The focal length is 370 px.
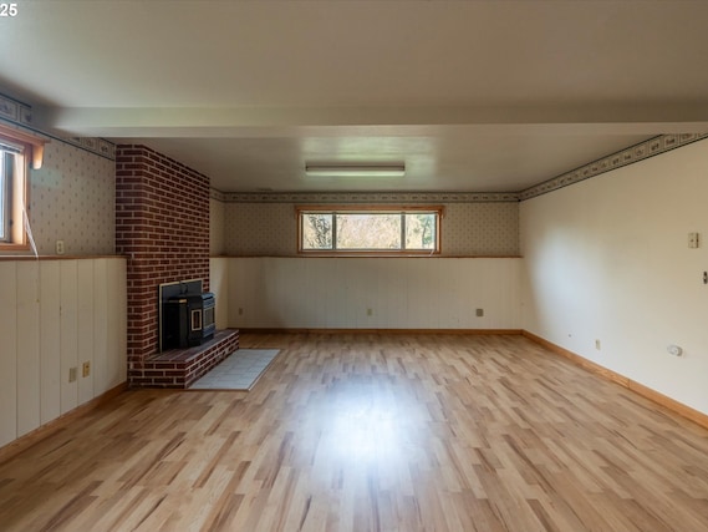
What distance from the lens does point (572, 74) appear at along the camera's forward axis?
83.7 inches

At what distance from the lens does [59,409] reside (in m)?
2.78

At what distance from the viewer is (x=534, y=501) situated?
6.26ft

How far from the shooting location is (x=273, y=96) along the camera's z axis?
249 centimetres

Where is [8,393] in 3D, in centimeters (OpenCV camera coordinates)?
(-220, 81, 236)

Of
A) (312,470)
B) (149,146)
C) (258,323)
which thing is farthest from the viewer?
(258,323)

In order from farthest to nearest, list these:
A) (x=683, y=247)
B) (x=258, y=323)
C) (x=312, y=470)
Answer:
(x=258, y=323), (x=683, y=247), (x=312, y=470)

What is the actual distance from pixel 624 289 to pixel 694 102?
1.84m

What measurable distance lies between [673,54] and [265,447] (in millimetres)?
3305

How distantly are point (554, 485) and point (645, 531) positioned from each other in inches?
16.6

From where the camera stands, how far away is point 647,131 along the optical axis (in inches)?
108

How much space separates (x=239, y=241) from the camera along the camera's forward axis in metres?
6.39

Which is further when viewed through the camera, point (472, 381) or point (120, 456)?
point (472, 381)

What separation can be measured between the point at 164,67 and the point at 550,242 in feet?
16.3

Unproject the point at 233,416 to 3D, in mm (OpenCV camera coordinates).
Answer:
(-969, 1209, 2956)

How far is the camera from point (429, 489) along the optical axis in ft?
6.63

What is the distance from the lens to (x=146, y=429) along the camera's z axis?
276cm

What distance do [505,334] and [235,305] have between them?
4.55 m

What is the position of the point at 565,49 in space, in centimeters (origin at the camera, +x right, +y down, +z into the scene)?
(108, -111, 186)

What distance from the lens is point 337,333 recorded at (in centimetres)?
613

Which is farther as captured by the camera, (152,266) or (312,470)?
(152,266)

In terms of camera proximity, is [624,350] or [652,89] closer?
[652,89]

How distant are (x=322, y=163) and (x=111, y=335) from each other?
2761 millimetres
